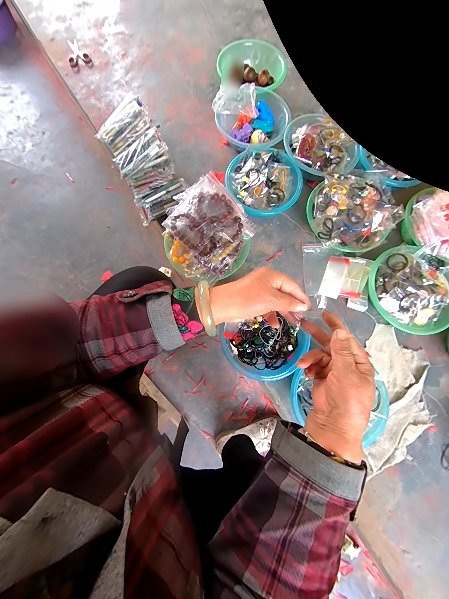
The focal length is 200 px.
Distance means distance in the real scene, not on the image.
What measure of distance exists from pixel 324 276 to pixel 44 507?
66.1 centimetres

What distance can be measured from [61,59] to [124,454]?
4.347 feet

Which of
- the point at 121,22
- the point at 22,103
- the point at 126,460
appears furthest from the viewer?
the point at 22,103

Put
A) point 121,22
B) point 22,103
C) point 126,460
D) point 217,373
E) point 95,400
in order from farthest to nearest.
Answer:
point 22,103 > point 121,22 > point 217,373 > point 95,400 > point 126,460

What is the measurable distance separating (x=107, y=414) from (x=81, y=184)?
42.08 inches

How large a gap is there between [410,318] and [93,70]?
1.371 metres

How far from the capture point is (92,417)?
0.201m

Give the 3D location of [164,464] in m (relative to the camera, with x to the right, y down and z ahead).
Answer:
(-0.067, 0.184, 0.224)

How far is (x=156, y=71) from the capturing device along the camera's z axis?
0.771m

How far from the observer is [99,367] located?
0.254m

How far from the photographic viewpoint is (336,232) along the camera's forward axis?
57.1cm

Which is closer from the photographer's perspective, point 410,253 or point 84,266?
point 410,253

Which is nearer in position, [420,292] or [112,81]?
[420,292]

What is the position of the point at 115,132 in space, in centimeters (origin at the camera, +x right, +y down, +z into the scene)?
(-32.8, -50.3, 60.6)

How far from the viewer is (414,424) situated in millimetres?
538

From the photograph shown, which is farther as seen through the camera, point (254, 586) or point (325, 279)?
point (325, 279)

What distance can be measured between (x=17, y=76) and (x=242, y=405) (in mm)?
1821

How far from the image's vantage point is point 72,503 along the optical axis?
12.4 centimetres

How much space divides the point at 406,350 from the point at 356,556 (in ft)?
2.169

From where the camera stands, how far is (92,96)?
2.434ft

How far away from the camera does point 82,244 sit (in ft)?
2.784

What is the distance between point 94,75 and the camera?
0.761 metres

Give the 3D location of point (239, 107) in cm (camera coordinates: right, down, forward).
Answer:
(4.8, -60.8, 64.0)
